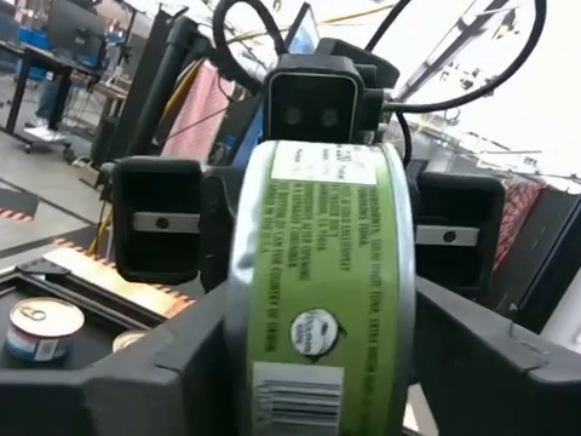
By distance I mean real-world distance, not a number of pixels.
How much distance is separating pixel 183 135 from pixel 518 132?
3.549 metres

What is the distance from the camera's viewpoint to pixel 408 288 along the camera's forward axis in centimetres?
7.2

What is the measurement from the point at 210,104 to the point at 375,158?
3901 mm

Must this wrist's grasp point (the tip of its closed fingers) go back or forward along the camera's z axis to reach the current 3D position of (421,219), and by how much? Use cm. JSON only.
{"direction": "forward", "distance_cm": 8.2}

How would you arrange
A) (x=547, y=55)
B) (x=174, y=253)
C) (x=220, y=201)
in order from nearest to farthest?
1. (x=220, y=201)
2. (x=174, y=253)
3. (x=547, y=55)

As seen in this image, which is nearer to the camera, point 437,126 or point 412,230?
point 412,230

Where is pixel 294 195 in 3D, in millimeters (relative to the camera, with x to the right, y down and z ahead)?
(1, -5, 80)

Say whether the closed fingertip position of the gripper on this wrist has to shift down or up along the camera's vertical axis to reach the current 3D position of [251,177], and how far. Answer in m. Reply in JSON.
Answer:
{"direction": "up", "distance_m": 0.029}

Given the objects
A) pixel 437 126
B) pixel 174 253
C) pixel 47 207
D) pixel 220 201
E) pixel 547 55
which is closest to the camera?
pixel 220 201

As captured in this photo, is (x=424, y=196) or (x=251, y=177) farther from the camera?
(x=424, y=196)

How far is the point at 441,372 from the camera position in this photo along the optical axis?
82mm

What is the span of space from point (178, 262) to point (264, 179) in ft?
0.409

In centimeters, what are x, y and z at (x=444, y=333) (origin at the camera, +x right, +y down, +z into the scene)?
(3.1, 2.4, 8.0)

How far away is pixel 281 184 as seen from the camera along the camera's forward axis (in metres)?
0.082

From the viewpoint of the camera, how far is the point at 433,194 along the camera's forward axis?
190mm

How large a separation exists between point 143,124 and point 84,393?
3.367 feet

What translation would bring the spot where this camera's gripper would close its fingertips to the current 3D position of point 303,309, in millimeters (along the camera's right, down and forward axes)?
(-8, -3, -38)

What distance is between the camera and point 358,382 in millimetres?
71

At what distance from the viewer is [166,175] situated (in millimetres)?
188

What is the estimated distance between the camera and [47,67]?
12.164ft

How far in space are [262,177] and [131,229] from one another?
0.124 m

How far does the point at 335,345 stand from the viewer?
71 millimetres

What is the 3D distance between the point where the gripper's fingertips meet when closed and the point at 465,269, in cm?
11.5

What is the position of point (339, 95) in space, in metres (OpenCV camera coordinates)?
(0.024, -0.060, 0.192)

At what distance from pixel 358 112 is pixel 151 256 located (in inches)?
4.93

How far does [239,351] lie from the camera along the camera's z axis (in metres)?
0.073

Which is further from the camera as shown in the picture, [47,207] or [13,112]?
[13,112]
